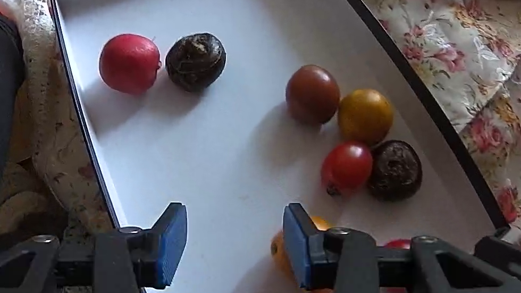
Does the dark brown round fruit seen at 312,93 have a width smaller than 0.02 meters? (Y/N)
N
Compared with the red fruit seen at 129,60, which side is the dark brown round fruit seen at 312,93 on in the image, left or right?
right
